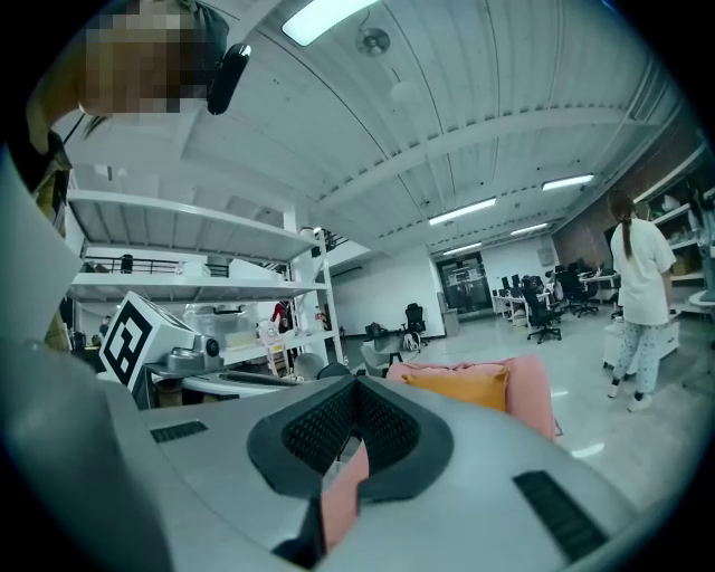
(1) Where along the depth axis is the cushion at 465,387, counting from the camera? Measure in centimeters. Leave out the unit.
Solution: 52.1
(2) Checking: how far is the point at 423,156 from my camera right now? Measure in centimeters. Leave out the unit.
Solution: 156.3
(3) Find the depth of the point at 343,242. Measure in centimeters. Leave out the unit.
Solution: 467.9
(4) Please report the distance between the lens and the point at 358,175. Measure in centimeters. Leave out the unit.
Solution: 201.3
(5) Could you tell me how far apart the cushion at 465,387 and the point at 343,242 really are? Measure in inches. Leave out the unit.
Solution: 180.3
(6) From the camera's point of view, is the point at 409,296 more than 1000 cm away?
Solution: No.
